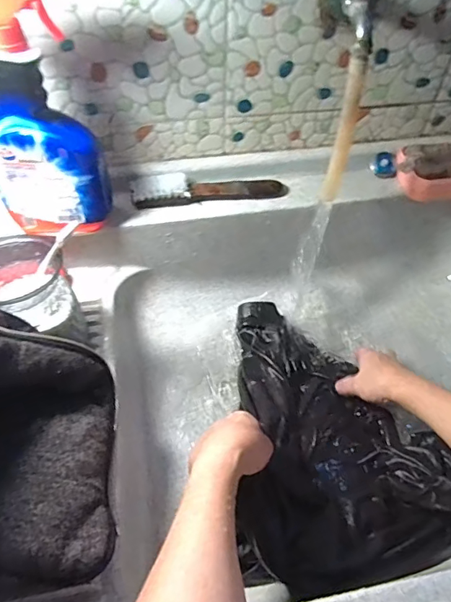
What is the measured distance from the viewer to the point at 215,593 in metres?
0.310

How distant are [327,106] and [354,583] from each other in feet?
1.869

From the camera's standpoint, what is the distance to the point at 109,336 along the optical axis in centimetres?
57.4

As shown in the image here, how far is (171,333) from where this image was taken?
703 millimetres

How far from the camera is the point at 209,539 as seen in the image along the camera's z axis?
13.35 inches

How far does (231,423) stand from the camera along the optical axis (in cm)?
45.7

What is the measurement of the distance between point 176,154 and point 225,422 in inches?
14.51

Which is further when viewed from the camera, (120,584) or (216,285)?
(216,285)

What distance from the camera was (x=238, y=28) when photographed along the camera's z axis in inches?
20.42

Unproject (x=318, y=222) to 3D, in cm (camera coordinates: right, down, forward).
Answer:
(12.4, -10.4, 61.1)

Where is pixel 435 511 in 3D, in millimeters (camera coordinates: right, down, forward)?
(244, 245, 529)

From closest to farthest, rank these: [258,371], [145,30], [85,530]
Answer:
[85,530] < [145,30] < [258,371]

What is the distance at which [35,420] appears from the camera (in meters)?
0.427

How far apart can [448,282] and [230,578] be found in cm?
57.0

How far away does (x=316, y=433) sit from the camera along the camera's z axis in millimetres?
606

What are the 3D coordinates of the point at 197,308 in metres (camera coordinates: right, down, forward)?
(-0.043, 0.011, 0.717)

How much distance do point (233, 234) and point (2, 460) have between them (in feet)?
1.290

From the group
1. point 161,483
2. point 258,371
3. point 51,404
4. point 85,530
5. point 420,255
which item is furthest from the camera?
point 420,255

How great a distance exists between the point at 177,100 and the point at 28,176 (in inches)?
7.99

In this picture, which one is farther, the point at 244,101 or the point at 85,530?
the point at 244,101

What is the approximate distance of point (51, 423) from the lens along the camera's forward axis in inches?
17.01

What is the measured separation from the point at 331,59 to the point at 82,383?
480mm
